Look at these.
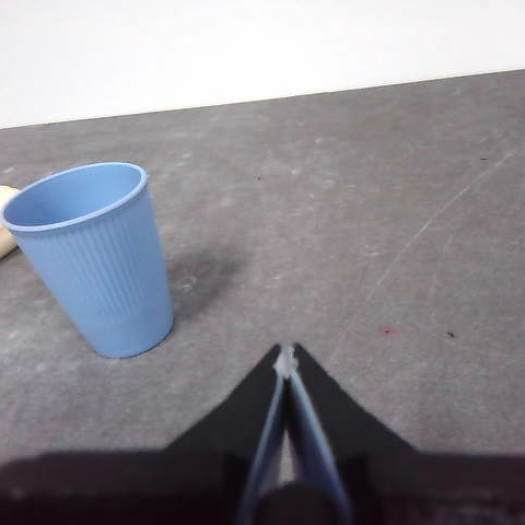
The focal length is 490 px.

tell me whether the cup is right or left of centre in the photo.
left

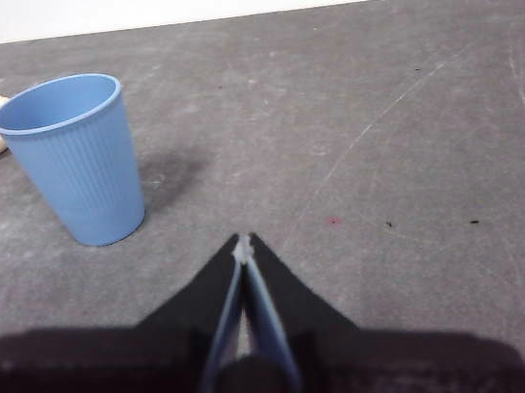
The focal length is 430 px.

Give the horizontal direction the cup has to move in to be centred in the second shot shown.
right

